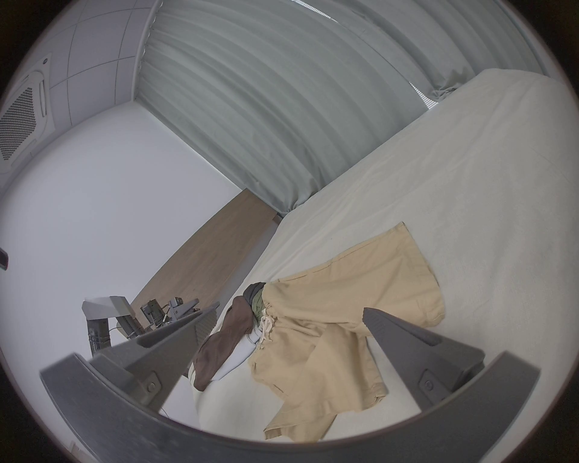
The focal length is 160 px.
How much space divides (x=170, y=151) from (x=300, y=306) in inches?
69.35

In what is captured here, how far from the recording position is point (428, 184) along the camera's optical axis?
0.29m

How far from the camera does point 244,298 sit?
61.2 cm

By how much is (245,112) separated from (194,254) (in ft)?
3.57

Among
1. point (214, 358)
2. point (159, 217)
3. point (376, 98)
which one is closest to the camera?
point (214, 358)

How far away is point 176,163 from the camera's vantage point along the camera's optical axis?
120.2cm

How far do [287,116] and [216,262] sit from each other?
1.12 meters

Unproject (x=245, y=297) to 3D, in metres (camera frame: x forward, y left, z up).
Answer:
(0.618, 0.182, -0.271)

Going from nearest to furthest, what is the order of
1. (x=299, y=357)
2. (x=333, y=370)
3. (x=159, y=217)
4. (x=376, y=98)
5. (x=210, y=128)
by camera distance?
(x=333, y=370) < (x=299, y=357) < (x=376, y=98) < (x=159, y=217) < (x=210, y=128)

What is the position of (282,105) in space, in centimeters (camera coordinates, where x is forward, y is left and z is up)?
(87.2, 4.2, 84.4)

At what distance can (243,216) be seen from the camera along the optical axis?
1.31 meters

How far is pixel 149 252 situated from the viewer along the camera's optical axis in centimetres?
83.7

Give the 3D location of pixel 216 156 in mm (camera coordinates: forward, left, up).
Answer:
(1297, 669, 703)

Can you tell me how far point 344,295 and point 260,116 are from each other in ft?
3.97

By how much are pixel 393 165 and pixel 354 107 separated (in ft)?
1.77

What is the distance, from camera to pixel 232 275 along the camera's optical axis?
41.22 inches

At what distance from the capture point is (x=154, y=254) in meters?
0.85

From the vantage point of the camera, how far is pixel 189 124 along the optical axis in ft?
3.77

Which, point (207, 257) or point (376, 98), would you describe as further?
point (207, 257)

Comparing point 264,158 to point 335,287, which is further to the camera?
point 264,158

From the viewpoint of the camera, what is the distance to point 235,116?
102.4 cm

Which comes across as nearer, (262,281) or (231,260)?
(262,281)

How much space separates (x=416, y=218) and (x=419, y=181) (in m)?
0.14
